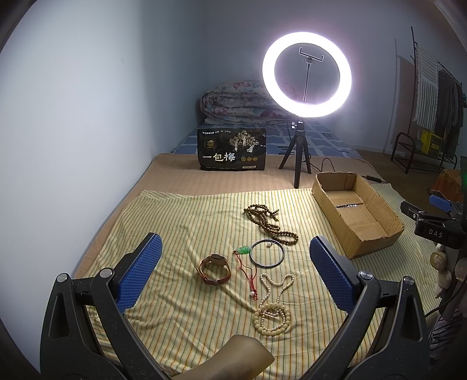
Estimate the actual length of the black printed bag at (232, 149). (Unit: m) 0.238 metres
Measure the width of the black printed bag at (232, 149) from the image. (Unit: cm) 15.1 centimetres
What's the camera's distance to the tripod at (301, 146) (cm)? 52.5 centimetres
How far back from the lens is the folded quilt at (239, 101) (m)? 1.186 metres
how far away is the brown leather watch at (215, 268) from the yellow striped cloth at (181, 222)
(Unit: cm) 15.0 centimetres
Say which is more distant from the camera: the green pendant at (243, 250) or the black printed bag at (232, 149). The black printed bag
